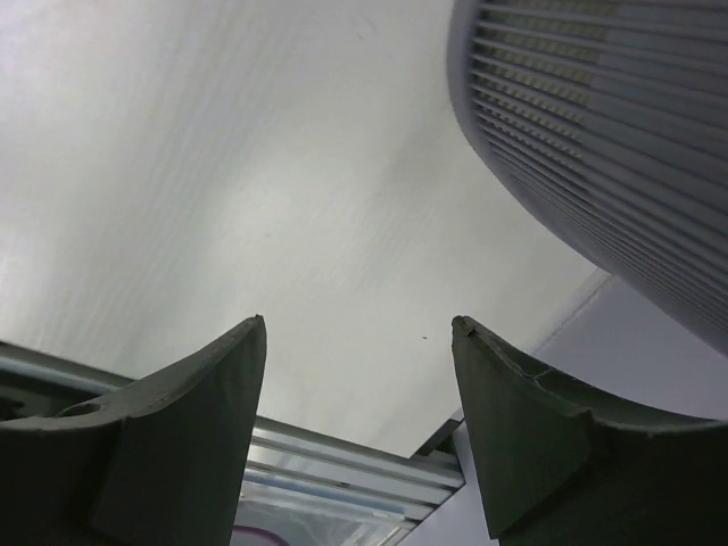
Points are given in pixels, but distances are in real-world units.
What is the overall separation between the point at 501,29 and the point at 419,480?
370mm

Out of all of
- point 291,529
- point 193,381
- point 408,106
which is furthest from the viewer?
point 291,529

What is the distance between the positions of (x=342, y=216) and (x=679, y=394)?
0.24m

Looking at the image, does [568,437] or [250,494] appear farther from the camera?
[250,494]

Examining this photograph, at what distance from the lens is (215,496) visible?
9.8 centimetres

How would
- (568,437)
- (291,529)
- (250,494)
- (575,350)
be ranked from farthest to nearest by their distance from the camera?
(291,529) → (250,494) → (575,350) → (568,437)

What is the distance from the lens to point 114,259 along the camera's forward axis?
0.804ft

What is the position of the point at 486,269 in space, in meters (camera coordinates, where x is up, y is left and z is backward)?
(0.004, -0.078, -0.284)

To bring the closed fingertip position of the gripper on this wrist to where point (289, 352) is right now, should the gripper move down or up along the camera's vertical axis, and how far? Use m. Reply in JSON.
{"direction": "down", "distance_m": 0.036}

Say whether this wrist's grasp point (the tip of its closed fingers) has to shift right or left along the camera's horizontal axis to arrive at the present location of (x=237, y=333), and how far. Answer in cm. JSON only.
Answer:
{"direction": "left", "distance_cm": 3.3}

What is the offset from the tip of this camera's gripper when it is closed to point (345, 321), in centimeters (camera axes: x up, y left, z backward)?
(-1.4, 1.0, -14.2)

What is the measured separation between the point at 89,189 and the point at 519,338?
286 millimetres

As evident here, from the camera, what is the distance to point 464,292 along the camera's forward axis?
29.2cm

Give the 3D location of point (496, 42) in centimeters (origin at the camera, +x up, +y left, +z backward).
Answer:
(9.0, -5.1, -17.1)

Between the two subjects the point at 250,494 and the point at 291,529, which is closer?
the point at 250,494

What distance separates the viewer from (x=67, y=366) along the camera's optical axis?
28.2 centimetres

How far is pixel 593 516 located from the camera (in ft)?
0.21

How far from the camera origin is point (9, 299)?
25.0cm

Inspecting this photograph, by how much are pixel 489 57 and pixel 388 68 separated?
52 millimetres

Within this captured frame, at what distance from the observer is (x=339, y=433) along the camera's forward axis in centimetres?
35.4

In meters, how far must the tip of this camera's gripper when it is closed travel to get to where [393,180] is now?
0.12

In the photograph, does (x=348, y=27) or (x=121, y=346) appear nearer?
(x=348, y=27)

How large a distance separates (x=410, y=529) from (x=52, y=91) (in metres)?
0.46

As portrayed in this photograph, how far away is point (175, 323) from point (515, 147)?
0.22m

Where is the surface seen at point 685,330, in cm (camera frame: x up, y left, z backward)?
(-3.7, -21.2, -29.0)

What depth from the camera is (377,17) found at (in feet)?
0.65

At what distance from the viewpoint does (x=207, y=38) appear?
19.3 centimetres
